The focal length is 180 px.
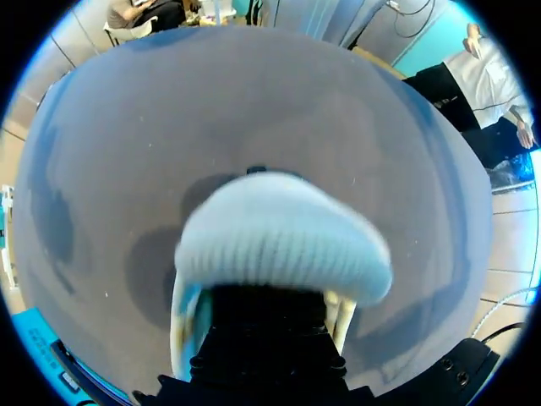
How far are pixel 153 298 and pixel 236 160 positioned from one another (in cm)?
14.5

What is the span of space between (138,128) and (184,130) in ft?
0.192

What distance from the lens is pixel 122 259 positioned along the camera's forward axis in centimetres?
12.1

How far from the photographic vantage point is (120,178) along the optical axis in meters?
0.128

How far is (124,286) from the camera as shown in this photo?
0.118 metres

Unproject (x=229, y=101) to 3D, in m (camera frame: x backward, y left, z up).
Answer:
(-0.147, 0.038, 0.101)

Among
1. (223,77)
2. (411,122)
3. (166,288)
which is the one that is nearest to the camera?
(166,288)

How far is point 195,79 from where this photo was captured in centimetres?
14.6

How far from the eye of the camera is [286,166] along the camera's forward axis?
0.479ft

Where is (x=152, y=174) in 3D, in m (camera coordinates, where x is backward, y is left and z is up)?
(-0.133, 0.103, 0.029)

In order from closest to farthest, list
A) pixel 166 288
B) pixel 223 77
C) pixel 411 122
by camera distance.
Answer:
pixel 166 288, pixel 223 77, pixel 411 122

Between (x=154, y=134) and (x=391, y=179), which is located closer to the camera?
(x=154, y=134)

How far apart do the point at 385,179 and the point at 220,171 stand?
162 millimetres

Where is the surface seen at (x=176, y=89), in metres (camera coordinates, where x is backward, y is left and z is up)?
(-0.143, 0.100, 0.127)

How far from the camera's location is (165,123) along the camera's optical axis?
0.453 feet

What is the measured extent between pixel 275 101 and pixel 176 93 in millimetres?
107

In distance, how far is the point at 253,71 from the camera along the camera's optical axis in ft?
0.506

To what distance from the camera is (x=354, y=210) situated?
149 mm

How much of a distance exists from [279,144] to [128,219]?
0.153 m

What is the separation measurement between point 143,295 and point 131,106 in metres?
0.203

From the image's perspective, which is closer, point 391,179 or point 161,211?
point 161,211

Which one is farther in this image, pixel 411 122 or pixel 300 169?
pixel 411 122

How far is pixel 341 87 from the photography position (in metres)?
0.165
